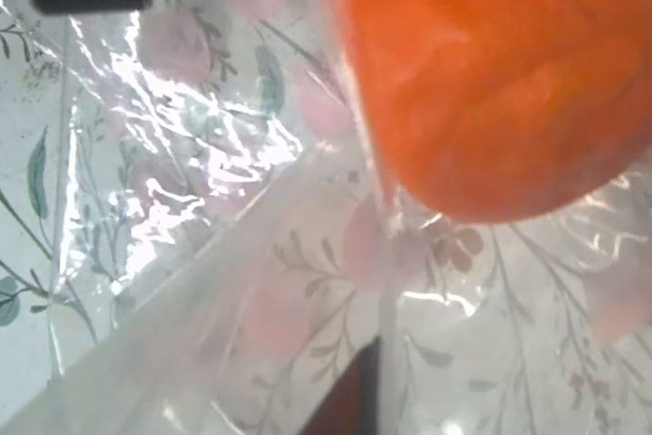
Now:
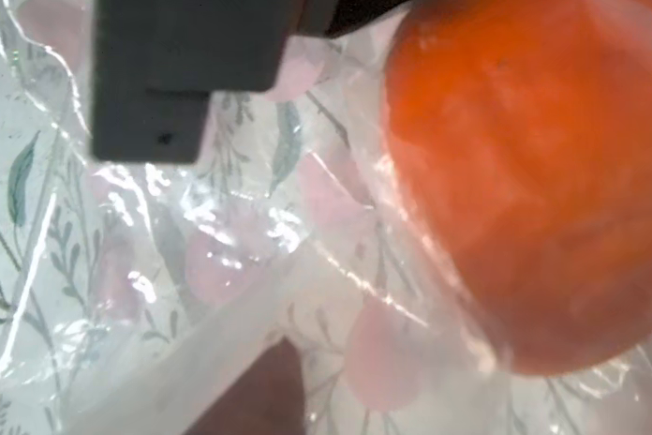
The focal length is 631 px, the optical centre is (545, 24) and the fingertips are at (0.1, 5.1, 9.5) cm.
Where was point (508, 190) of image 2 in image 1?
[434, 28]
